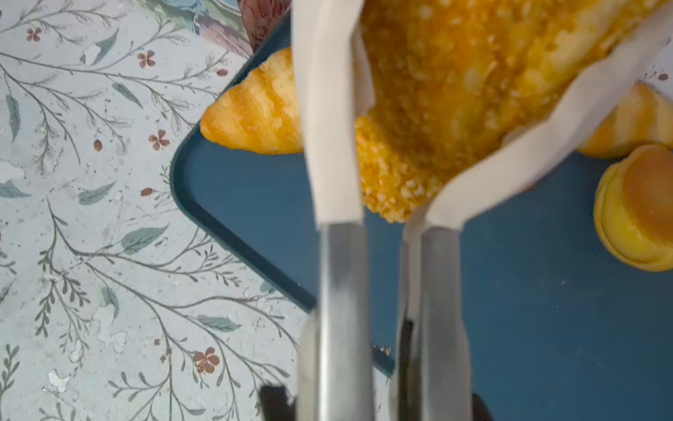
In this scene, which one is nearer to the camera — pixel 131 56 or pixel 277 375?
pixel 277 375

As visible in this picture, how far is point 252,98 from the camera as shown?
0.331 metres

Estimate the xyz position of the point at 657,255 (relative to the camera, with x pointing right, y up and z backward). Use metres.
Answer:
(0.191, -0.025, -0.278)

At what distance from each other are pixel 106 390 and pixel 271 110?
7.60 inches

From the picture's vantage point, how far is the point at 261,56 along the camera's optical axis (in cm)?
36.8

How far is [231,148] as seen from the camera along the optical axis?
362mm

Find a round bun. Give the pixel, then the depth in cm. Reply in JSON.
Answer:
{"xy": [652, 207], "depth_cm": 28.6}

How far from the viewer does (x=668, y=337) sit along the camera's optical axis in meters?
0.327

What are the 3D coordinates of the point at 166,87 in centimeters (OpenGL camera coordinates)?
(-12.6, 8.9, -37.8)

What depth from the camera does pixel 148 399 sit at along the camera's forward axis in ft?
1.117

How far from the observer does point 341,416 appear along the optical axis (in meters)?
0.067

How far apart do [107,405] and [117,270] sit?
76 millimetres

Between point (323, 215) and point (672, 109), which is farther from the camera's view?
point (672, 109)

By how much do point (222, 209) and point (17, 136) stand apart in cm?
15.7

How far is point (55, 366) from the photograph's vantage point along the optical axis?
0.346 m

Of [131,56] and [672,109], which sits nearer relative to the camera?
[672,109]

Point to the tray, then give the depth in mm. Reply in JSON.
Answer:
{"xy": [605, 397], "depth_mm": 323}

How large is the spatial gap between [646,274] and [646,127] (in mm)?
97

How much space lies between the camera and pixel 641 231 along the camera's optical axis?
0.901 feet
